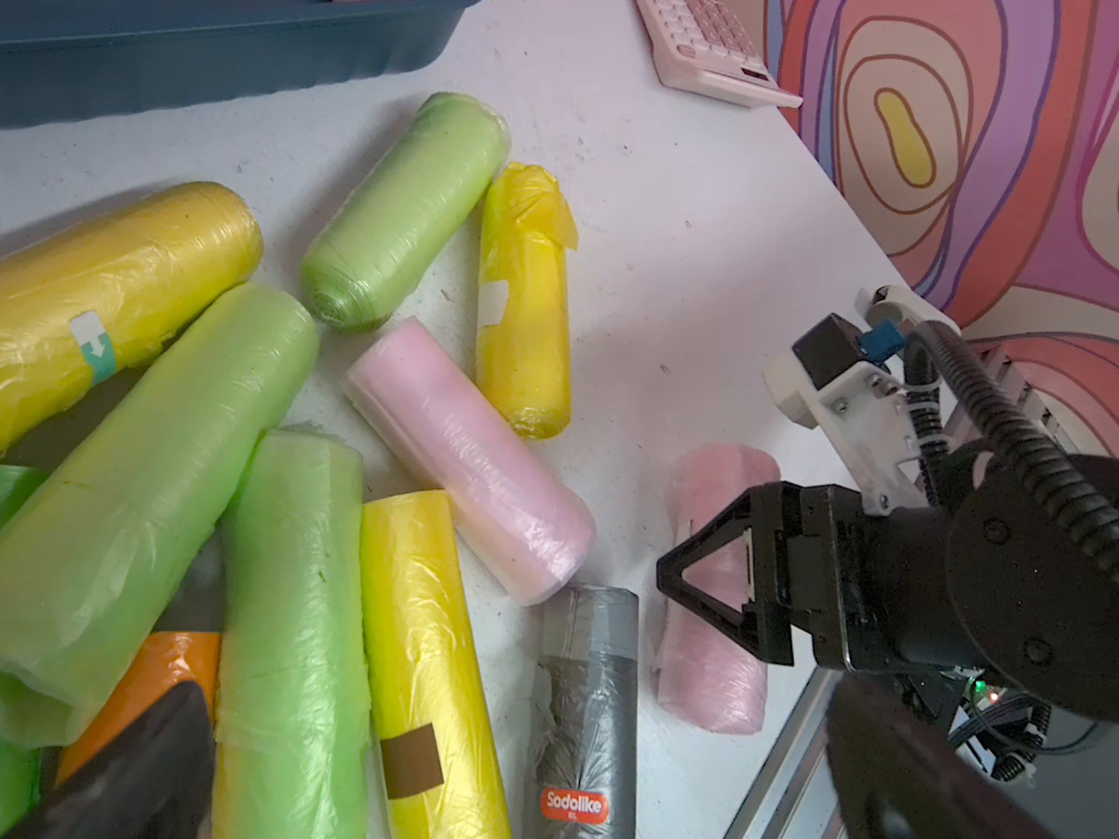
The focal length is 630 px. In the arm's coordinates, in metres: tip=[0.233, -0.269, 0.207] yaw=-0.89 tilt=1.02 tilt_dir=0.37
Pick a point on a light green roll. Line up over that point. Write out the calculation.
Light green roll: pixel (53, 609)
Spot straight below the gripper: (321, 715)
Error right in the image ~ -0.081 m
Error up in the image ~ 0.024 m
Image right, in the arm's axes = (cos(yaw), sin(yaw)) = (cos(-0.89), sin(-0.89)) = (0.629, -0.777)
Image up, in the arm's axes = (-sin(yaw), cos(yaw)) = (0.777, 0.629)
Move = error right * image right + error up * image up = -0.081 * (0.629, -0.777) + 0.024 * (0.777, 0.629) = (-0.032, 0.078) m
Target = tip + move = (0.233, -0.269) + (-0.032, 0.078) = (0.201, -0.191) m
Distance to move = sqrt((-0.032)**2 + 0.078**2) = 0.084 m
Lined up already (within 0.02 m)? 0.084 >= 0.02, so no
